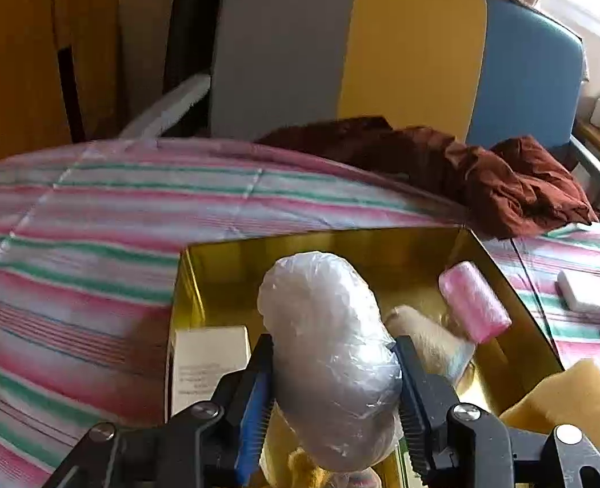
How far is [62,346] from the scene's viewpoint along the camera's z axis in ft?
0.87

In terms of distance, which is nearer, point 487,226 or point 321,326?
point 321,326

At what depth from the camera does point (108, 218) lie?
1.323 ft

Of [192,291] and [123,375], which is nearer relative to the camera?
[123,375]

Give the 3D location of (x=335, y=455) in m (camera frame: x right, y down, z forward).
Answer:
(0.009, 0.062, 0.089)

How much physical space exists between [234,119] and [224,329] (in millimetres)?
878

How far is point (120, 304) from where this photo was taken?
0.31 meters

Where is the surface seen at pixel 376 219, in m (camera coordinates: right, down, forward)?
(0.093, -0.030, 0.418)

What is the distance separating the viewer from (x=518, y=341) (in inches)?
10.00

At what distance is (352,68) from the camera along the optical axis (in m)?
0.86

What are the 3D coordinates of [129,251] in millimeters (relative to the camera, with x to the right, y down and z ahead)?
(-192, 8, 361)

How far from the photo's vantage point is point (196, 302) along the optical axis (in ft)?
1.03

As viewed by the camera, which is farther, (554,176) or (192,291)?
(554,176)

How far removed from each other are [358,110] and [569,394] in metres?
0.90

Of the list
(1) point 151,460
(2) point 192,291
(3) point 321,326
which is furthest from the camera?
(2) point 192,291

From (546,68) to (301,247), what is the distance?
1007 millimetres

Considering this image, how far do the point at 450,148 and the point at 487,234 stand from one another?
0.13m

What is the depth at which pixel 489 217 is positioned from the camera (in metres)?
0.40

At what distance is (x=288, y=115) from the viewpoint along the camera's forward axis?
0.95 m

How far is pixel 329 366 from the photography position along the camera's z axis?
0.299 ft

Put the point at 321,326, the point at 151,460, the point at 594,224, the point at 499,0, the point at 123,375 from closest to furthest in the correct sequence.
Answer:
the point at 151,460 → the point at 321,326 → the point at 123,375 → the point at 594,224 → the point at 499,0

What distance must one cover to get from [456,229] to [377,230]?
0.279 feet

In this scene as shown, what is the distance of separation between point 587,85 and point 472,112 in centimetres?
75.8
